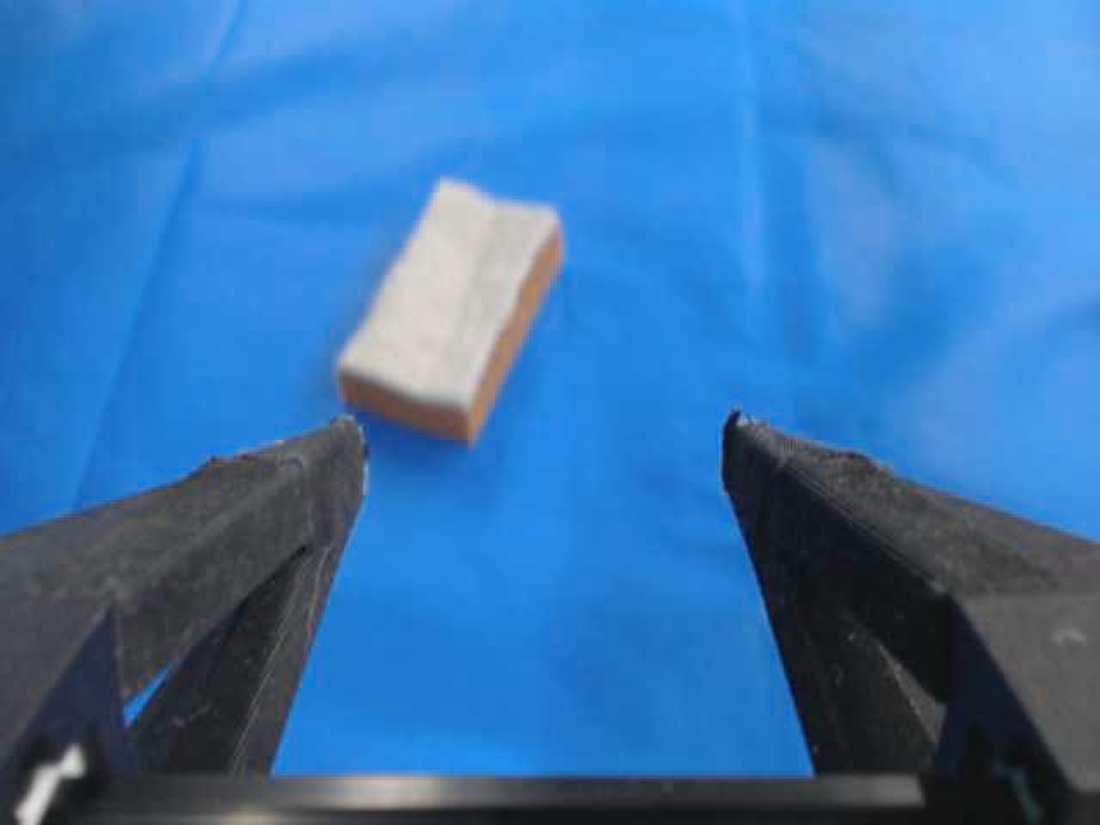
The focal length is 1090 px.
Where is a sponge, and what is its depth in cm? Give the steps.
Pixel: (456, 310)
Edge pixels: (385, 276), (523, 341)
Size in pixels = sqrt((523 - 385)^2 + (341 - 276)^2) = 153 px
Real size: about 6.3 cm
Depth = focal length * real size / size in pixels = 1090 * 6.3 / 153 = 44.9 cm
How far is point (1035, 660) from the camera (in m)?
0.087
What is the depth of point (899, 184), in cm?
52.2
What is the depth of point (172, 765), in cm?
12.3
